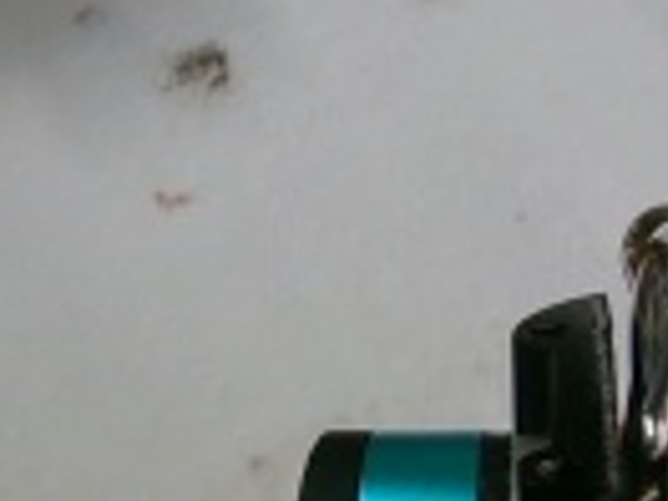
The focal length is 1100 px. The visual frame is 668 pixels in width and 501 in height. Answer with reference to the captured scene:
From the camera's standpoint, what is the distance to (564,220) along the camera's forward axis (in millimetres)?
271

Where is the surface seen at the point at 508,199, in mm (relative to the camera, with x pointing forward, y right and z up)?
(280, 45, 13)

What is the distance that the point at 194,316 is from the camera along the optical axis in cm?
27.5

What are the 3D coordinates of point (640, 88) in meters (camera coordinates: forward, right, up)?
(0.299, 0.085, 0.045)

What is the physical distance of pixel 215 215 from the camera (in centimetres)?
29.8

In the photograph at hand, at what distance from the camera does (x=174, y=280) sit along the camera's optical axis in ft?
0.932

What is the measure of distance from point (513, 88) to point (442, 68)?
0.91 inches

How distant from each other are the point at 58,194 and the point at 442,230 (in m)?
0.106

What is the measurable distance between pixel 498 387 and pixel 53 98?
172 mm

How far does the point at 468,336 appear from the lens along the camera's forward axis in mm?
252

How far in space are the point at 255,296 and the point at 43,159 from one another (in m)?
0.087

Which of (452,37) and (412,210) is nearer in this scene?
(412,210)

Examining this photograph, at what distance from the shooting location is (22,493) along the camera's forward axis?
0.249 meters

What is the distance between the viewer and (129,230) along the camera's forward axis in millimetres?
300

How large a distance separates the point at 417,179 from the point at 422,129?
2.0cm

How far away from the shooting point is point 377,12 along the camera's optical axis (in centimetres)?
34.7

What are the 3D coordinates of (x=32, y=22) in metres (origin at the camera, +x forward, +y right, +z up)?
(0.376, -0.090, 0.070)

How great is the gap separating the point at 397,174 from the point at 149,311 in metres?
0.071

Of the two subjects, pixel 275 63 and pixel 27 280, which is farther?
pixel 275 63

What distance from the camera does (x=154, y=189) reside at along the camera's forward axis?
1.016ft

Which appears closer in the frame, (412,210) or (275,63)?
(412,210)
